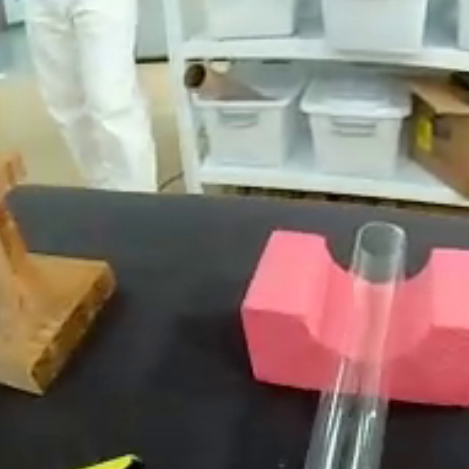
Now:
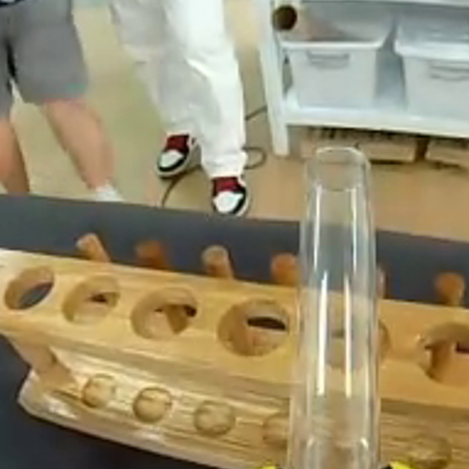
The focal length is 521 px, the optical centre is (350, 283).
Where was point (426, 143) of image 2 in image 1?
[337, 202]
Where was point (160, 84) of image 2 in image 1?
[80, 146]
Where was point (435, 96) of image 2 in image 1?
[343, 154]
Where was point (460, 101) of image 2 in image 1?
[368, 159]
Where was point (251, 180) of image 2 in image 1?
hidden
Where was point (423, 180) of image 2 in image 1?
hidden
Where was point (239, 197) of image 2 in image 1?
hidden
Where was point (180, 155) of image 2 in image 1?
hidden
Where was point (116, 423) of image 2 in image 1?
out of view
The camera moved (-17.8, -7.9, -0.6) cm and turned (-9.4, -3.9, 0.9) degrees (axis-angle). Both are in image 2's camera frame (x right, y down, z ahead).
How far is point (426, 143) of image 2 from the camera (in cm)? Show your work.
Match in image 1: (337, 202)
Lens distortion: too large to triangulate
Depth by eye ≈ 163.5 cm
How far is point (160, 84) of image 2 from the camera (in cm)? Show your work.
Match in image 1: (80, 146)
Lens distortion: too large to triangulate
Depth by eye ≈ 139.1 cm
